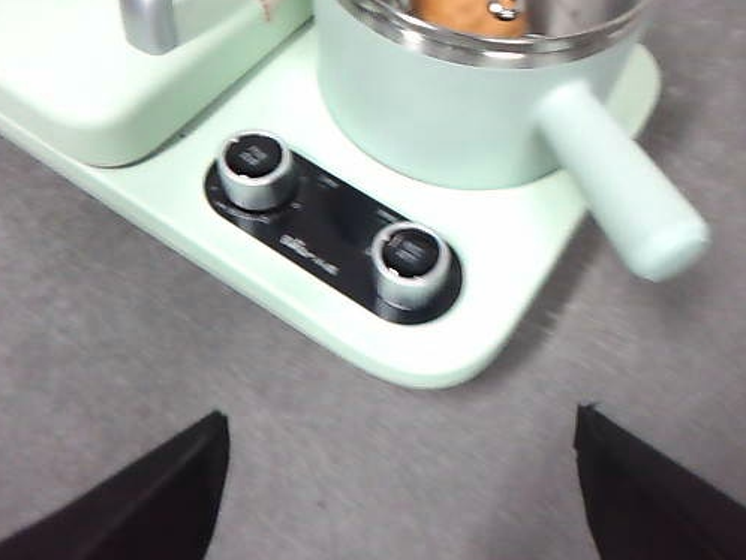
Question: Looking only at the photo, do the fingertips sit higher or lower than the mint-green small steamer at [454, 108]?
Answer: lower

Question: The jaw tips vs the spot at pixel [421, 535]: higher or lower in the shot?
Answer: higher

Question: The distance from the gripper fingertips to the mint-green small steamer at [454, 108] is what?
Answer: approx 19.1 centimeters

